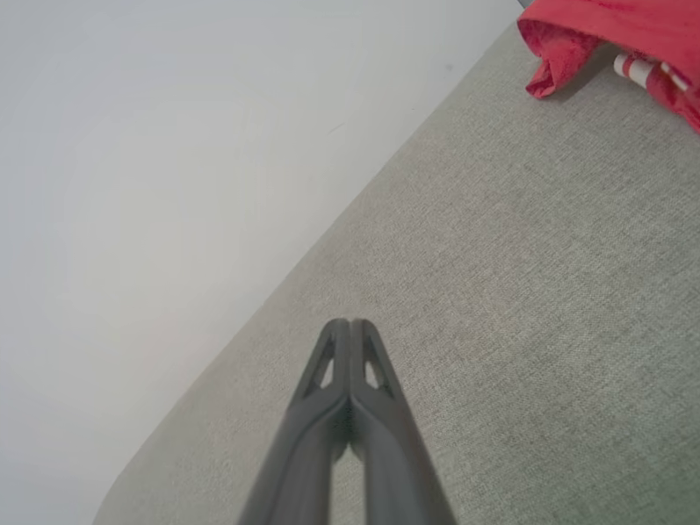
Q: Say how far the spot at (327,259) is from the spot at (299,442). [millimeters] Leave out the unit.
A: 311
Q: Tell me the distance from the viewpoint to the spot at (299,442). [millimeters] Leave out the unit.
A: 71
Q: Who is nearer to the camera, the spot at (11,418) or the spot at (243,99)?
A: spot at (243,99)
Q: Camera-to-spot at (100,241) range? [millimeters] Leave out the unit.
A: 612
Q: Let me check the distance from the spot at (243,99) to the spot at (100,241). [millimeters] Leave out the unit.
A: 291
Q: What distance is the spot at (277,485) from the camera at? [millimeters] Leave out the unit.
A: 63
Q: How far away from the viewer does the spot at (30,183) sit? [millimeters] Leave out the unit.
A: 548
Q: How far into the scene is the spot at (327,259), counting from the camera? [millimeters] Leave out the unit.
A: 381
